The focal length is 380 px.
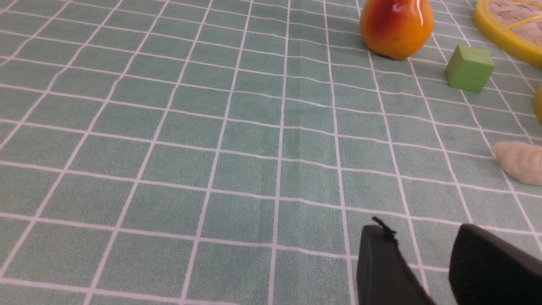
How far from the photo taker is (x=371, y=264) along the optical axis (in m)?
0.10

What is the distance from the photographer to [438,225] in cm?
27.7

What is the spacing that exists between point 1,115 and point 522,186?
415 mm

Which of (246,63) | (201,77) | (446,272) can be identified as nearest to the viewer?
(446,272)

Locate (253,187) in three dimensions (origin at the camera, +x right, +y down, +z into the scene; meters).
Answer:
(-0.014, 0.022, 0.273)

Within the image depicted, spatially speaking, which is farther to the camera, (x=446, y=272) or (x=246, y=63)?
(x=246, y=63)

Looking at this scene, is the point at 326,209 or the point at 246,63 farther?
the point at 246,63

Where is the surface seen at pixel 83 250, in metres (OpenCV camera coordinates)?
(-0.109, 0.053, 0.220)

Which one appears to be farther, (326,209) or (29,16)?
(29,16)

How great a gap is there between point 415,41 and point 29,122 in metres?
0.37

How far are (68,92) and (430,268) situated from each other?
30.3 cm

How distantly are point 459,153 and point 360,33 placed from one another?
0.21m

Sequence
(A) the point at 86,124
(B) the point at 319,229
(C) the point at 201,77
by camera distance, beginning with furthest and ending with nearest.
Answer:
(C) the point at 201,77 > (A) the point at 86,124 > (B) the point at 319,229

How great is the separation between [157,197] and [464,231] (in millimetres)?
195

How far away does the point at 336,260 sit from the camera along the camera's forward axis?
0.24m

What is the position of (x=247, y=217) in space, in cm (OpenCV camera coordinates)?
(-1.7, 4.0, 25.5)

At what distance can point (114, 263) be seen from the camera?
0.22 metres

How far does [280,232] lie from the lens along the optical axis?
9.85 inches

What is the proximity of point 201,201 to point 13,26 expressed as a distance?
277mm

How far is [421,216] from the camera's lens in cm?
28.0

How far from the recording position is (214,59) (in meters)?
0.38

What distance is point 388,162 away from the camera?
31.6 centimetres

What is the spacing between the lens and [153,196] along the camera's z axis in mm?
254
